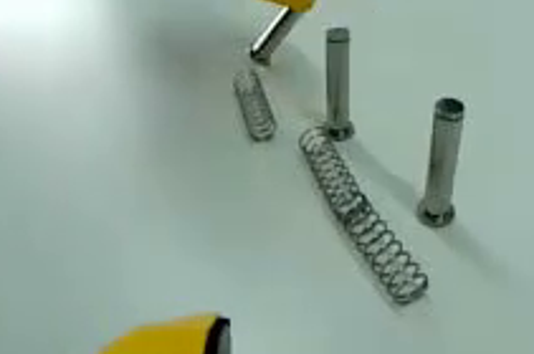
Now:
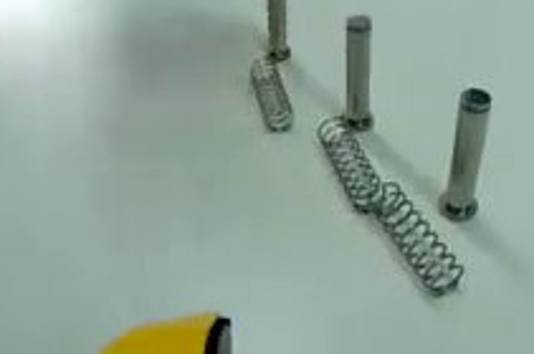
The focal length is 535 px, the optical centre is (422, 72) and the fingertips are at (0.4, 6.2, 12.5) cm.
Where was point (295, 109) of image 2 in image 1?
[277, 119]
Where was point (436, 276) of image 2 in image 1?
[400, 285]
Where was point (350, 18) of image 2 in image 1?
[330, 30]
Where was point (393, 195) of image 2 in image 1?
[360, 205]
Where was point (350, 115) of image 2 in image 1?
[331, 124]
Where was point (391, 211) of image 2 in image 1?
[358, 220]
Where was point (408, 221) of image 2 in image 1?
[374, 230]
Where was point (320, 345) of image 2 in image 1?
[301, 348]
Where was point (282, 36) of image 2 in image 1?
[265, 48]
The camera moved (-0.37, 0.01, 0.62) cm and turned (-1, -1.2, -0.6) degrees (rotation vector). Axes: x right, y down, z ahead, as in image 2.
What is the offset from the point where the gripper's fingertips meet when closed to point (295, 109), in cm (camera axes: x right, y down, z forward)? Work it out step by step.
Match in image 1: (277, 119)
Lens distortion: small
Corrected for the turn = (277, 119) rotated by (1, 1.2, 0.6) degrees = (289, 108)
Disparity in x = 289 − 295 = -6 px, too small to triangulate
Estimated depth ≈ 27.4 cm
Right of the camera = (x − centre x) × depth / focal length = (295 − 422) × 27.4 / 535 = -6.5 cm
Down from the camera = (y − centre y) × depth / focal length = (109 − 72) × 27.4 / 535 = 1.9 cm
From the fingertips = (right, down, depth) − fingertips = (-6.5, 1.9, 27.4) − (0.4, 6.2, 12.5) = (-6.9, -4.3, 14.9) cm
Would closing now pinch that exact spot? no
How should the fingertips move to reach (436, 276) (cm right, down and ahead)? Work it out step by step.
Match in image 1: (400, 285)
Lens distortion: too large to triangulate
Estimated depth ≈ 18.3 cm
Right of the camera ≈ 0.5 cm
Down from the camera ≈ 7.4 cm
From the fingertips = (right, down, depth) − fingertips = (0.5, 7.4, 18.3) − (0.4, 6.2, 12.5) = (0.1, 1.2, 5.8) cm
Would closing now pinch that exact spot? no
